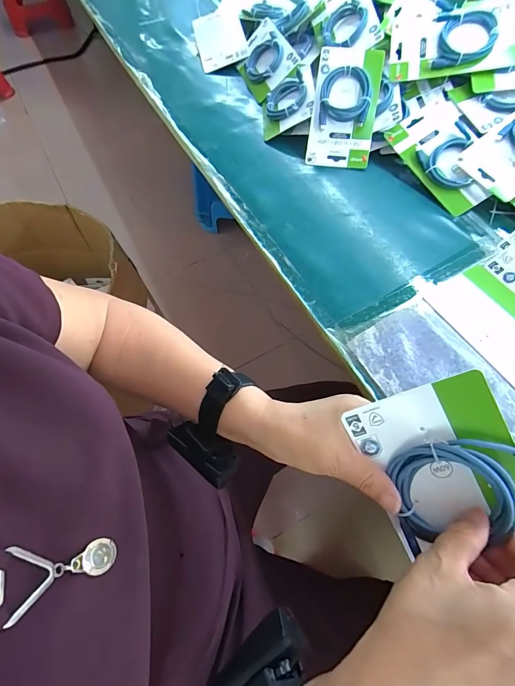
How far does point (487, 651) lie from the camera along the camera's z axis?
179mm

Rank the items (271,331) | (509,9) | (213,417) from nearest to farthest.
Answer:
1. (213,417)
2. (509,9)
3. (271,331)

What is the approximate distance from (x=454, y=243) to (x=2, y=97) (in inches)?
102.24

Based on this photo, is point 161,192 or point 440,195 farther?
point 161,192

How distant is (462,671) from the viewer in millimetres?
181

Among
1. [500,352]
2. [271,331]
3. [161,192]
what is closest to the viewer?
[500,352]

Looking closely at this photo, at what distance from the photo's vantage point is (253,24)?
2.394ft

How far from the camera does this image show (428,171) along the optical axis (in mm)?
522

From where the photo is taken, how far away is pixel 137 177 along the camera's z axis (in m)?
1.854

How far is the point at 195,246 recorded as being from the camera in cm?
187.6

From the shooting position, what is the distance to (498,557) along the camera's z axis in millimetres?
236

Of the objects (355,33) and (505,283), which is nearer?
(505,283)

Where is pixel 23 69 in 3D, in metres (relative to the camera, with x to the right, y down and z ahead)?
(-1.381, -1.611, 2.051)

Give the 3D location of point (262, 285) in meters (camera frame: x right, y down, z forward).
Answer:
(0.020, -0.218, 1.329)

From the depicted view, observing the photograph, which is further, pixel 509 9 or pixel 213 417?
pixel 509 9

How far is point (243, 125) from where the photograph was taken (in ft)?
2.081

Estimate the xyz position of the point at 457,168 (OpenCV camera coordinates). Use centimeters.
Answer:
(29.5, -25.7, 51.2)

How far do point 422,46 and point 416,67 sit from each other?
30mm

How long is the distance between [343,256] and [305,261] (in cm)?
5.2

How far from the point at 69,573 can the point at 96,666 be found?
0.048 m

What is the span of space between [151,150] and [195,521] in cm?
195.4

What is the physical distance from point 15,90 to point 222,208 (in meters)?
1.715

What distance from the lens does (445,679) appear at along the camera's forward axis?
18.2cm
